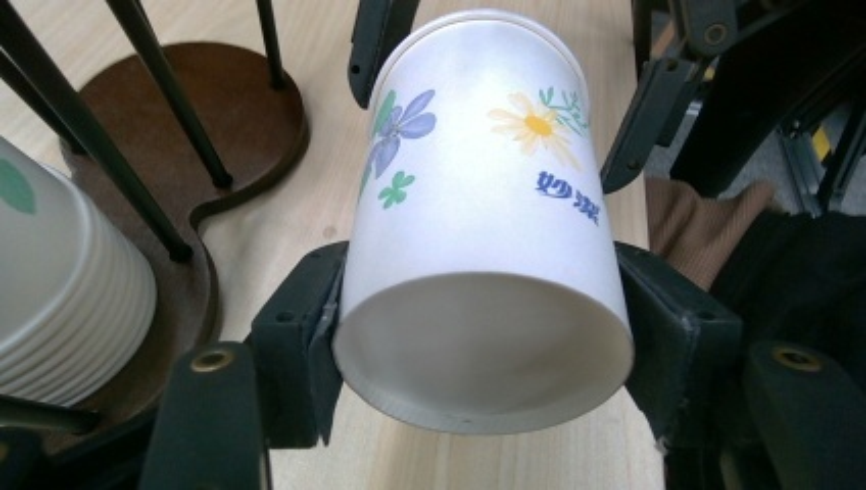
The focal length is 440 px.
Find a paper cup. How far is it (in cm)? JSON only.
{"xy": [483, 341], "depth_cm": 6.8}
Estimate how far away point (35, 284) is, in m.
0.110
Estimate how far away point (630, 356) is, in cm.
6.8
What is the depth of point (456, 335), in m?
0.067
